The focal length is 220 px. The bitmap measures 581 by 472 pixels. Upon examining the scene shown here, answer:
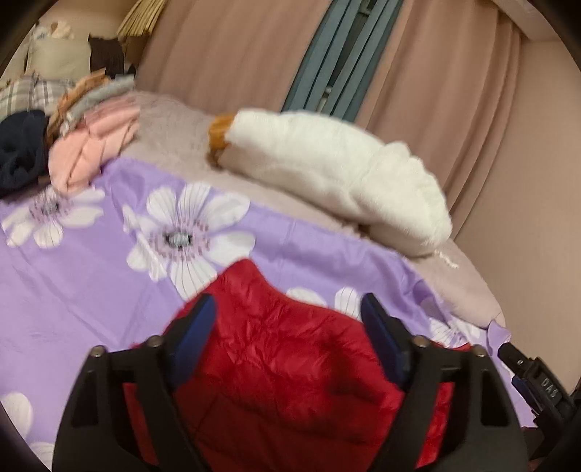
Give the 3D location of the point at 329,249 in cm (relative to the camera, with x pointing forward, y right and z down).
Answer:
(34.6, 6.0, 1.9)

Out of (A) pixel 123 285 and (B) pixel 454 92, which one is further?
(B) pixel 454 92

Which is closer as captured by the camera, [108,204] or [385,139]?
[108,204]

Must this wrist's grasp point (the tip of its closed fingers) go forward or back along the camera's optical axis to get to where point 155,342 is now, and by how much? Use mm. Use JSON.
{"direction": "back", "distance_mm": 68}

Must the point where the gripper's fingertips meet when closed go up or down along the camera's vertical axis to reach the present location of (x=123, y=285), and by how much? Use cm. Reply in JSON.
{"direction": "down", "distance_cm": 2.4}

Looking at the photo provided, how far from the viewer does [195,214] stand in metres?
0.344

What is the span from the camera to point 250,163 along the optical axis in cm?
43.1

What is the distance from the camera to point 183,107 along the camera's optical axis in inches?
35.48

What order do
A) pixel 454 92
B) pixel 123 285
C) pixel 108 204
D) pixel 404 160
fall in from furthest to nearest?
pixel 454 92 → pixel 404 160 → pixel 108 204 → pixel 123 285

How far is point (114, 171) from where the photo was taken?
0.337m

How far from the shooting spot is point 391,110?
2.886ft

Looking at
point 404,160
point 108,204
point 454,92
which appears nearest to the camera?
point 108,204

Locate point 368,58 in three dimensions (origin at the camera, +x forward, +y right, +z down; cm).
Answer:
(75.6, 36.9, -85.2)

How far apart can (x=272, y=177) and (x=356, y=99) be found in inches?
31.30

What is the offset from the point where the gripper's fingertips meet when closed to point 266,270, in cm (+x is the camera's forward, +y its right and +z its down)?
(19.9, -3.7, 1.5)

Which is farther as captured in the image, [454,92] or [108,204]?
[454,92]

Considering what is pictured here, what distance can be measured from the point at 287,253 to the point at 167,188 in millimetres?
242

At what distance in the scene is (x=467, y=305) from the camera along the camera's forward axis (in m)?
0.358

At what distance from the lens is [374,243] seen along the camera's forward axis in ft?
1.372

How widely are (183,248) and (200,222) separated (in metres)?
0.060

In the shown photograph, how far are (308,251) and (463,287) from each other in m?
0.387

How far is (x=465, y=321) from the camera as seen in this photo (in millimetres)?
355

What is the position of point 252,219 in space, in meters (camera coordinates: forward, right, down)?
(0.348, -0.062, -0.028)

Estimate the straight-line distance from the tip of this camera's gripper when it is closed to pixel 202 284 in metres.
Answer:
0.179

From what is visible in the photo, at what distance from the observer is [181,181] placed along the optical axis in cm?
36.0

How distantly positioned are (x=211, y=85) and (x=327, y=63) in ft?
1.990

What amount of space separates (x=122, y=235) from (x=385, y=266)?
1.385ft
